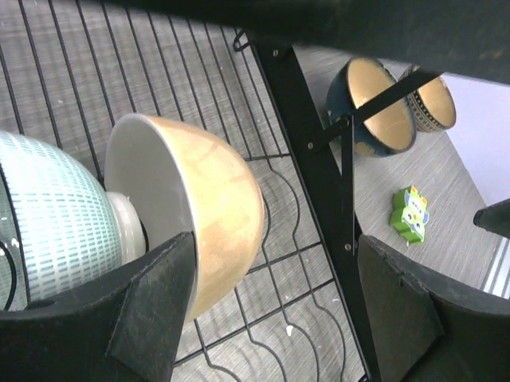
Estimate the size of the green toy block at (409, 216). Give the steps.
Real span ≈ 7.5 cm
Opposite edges: (405, 241), (414, 187)
Span in pixels = √((414 − 405)² + (241 − 187)²) = 55 px
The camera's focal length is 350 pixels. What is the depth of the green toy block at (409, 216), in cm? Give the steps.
Depth = focal length × real span ÷ span in pixels = 350 × 7.5 ÷ 55 = 47.7 cm
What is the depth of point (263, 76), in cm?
33.8
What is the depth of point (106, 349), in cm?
7.1
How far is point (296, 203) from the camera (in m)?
0.348
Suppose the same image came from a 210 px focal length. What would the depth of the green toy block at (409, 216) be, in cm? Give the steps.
Depth = focal length × real span ÷ span in pixels = 210 × 7.5 ÷ 55 = 28.6 cm
